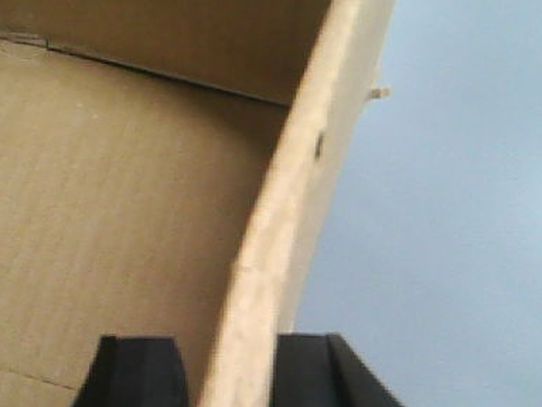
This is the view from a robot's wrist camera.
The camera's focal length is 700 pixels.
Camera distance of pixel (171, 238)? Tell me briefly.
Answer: Looking through the camera, pixel (171, 238) is about 11.9 in away.
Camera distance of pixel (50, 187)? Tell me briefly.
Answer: Looking through the camera, pixel (50, 187) is about 12.1 in away.
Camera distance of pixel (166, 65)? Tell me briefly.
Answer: Looking through the camera, pixel (166, 65) is about 12.5 in away.
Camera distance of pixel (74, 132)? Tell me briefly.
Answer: Looking through the camera, pixel (74, 132) is about 12.5 in away.
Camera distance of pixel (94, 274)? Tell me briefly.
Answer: Looking through the camera, pixel (94, 274) is about 11.6 in away.
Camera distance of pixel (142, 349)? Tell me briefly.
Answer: Looking through the camera, pixel (142, 349) is about 4.0 in away.
